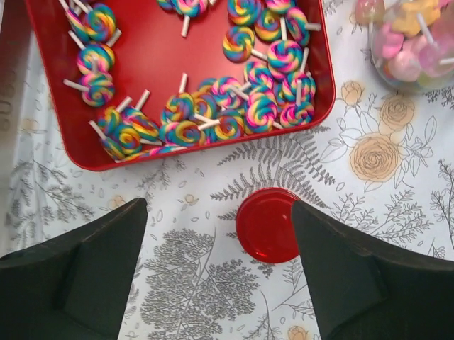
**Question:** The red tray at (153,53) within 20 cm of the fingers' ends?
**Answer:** yes

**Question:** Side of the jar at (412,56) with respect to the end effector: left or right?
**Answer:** right

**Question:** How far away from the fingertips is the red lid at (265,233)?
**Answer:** 9.6 cm

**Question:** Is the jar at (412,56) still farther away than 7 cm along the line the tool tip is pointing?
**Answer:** yes

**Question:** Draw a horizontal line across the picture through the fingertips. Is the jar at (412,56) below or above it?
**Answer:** above

